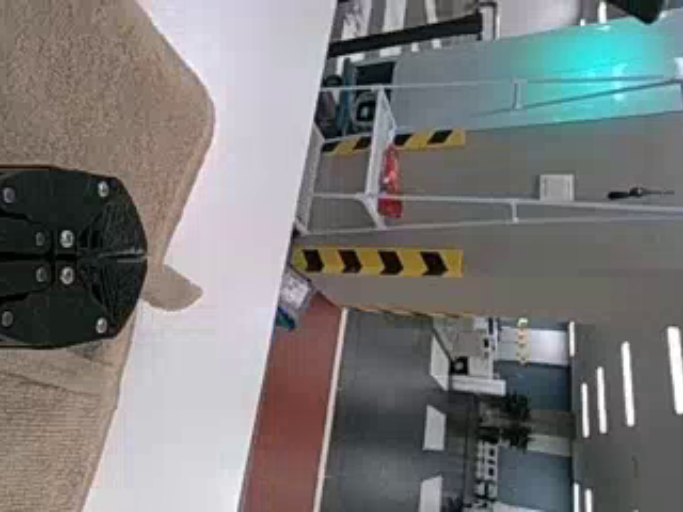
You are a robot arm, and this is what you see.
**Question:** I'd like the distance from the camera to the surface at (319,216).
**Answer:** ~7.5 feet

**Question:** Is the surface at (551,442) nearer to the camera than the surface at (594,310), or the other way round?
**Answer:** the surface at (594,310)

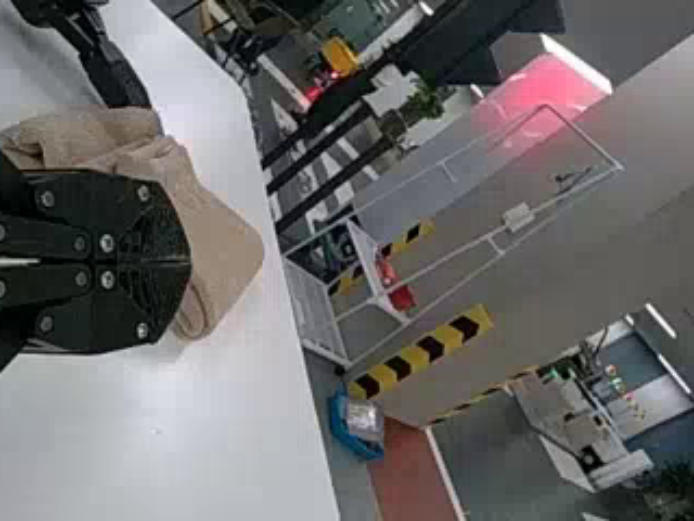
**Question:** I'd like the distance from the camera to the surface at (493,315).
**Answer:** ~7.0 feet

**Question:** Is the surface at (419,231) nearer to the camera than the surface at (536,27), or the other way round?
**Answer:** the surface at (536,27)

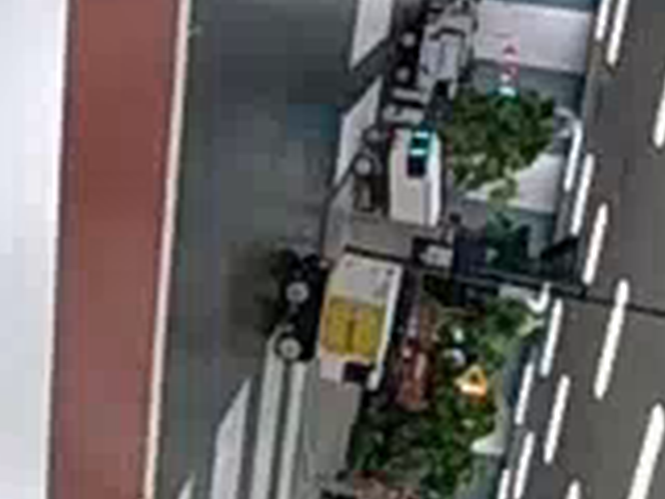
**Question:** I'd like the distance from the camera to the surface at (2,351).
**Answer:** ~1.5 feet

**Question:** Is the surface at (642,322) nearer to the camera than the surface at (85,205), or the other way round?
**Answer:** the surface at (85,205)

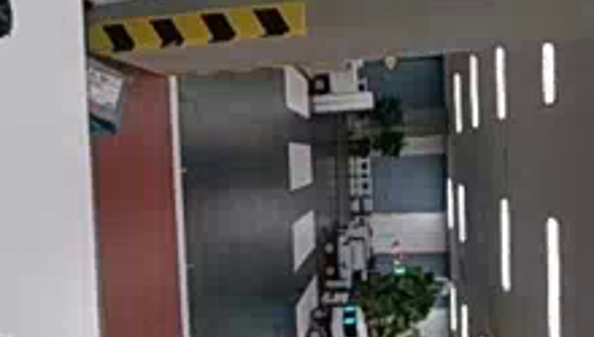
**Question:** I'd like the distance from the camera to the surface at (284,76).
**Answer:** ~21.7 feet

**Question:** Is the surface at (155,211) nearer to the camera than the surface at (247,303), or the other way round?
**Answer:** the surface at (155,211)

